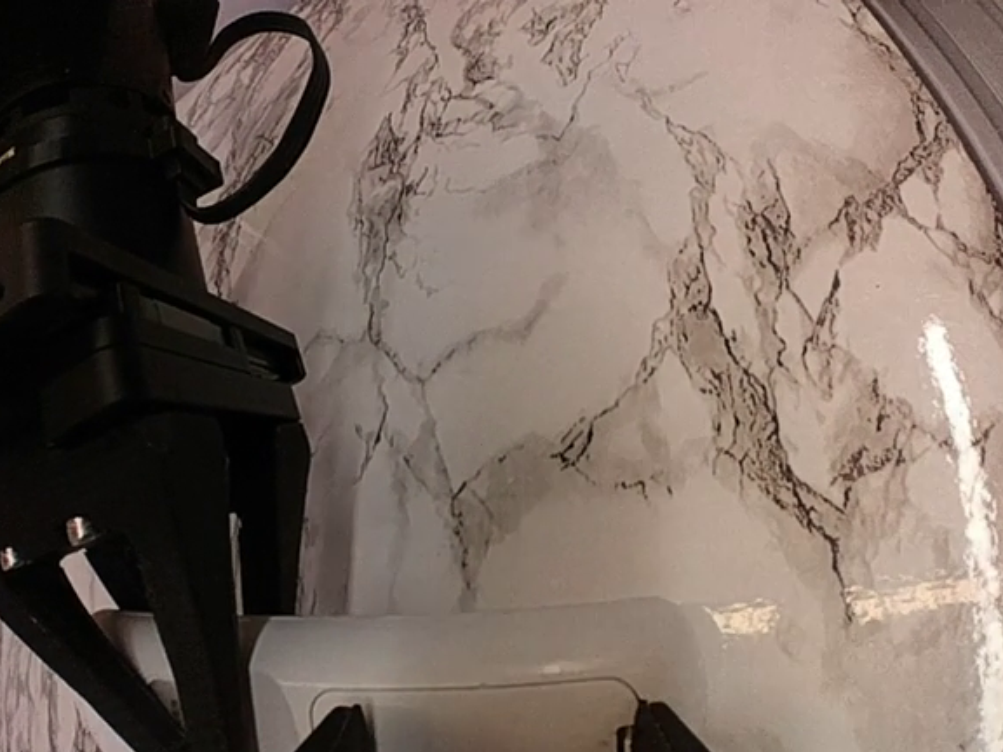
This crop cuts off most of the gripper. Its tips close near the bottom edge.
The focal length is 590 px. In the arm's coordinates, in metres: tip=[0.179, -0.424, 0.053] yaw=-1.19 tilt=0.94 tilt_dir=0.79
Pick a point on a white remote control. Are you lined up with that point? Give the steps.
White remote control: at (500, 653)
Going straight down, the gripper lands at: (508, 733)
Gap right in the picture: about 0.000 m
Gap up in the picture: about 0.015 m
Picture right, in the arm's axes = (cos(yaw), sin(yaw)) = (cos(-1.19), sin(-1.19)) = (0.372, -0.928)
Picture up, in the arm's axes = (-sin(yaw), cos(yaw)) = (0.928, 0.372)
Move = gap right * picture right + gap up * picture up = 0.000 * (0.372, -0.928) + 0.015 * (0.928, 0.372) = (0.014, 0.006) m
Goal = tip + move = (0.179, -0.424) + (0.014, 0.006) = (0.193, -0.418) m
Length of the move = sqrt(0.014^2 + 0.006^2) = 0.015 m
Lined up (within 0.02 m)? 0.015 < 0.02, so yes
